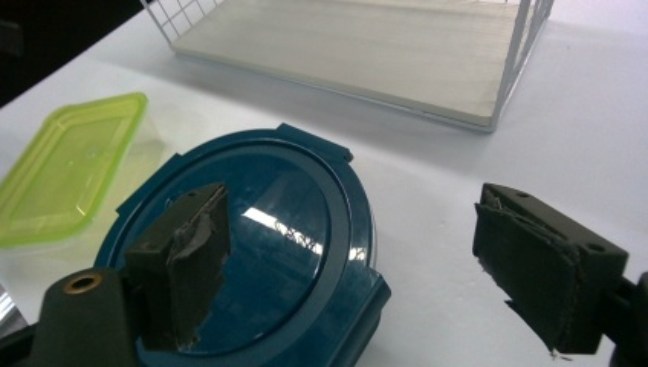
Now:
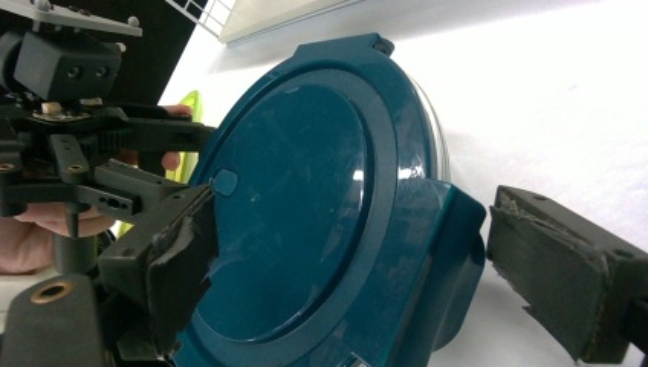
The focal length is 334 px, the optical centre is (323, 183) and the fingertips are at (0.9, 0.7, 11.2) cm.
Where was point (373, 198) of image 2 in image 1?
[325, 265]
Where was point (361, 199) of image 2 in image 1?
[316, 267]
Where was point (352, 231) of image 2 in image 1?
[305, 288]
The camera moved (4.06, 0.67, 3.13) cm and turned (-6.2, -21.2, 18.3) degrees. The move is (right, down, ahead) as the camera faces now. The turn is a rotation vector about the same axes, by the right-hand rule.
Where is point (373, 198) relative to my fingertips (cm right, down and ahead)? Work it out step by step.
Match in image 1: (325, 265)
Lens distortion: small
With the camera's turn undone = (325, 265) rotated by (6.2, 21.2, -18.3) degrees = (474, 207)
Shift in x = 474 - 373 = 101 px
Pixels from centre = 474 - 323 = 151 px
Depth = (focal length × move right - pixels from centre × move ahead) / shift = (334 × 4.06 - 151 × 3.13) / 101 = (1356.04 - 472.63) / 101 = 883.41 / 101 = 8.7 cm
Right of the camera = (x - centre x) × depth / focal length = (373 - 323) × 8.7 / 334 = 1.3 cm
Down from the camera = (y - centre y) × depth / focal length = (198 - 183) × 8.7 / 334 = 0.4 cm
Offset = (right, down, depth) - fingertips = (1.3, 0.4, 8.7) - (0.9, 0.7, 11.2) = (0.4, -0.3, -2.5) cm
If I closed now, would that point be between the fingertips? maybe
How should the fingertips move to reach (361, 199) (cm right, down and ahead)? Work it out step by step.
Match in image 1: (316, 267)
Lens distortion: small
With the camera's turn undone = (316, 267) rotated by (6.2, 21.2, -18.3) degrees = (465, 212)
Shift in x = 465 - 361 = 104 px
Pixels from centre = 465 - 323 = 142 px
Depth = (focal length × move right - pixels from centre × move ahead) / shift = (334 × 4.06 - 142 × 3.13) / 104 = (1356.04 - 444.46) / 104 = 911.58 / 104 = 8.8 cm
Right of the camera = (x - centre x) × depth / focal length = (361 - 323) × 8.8 / 334 = 1.0 cm
Down from the camera = (y - centre y) × depth / focal length = (199 - 183) × 8.8 / 334 = 0.4 cm
Offset = (right, down, depth) - fingertips = (1.0, 0.4, 8.8) - (0.9, 0.7, 11.2) = (0.1, -0.3, -2.4) cm
If I closed now, would that point be between the fingertips? yes
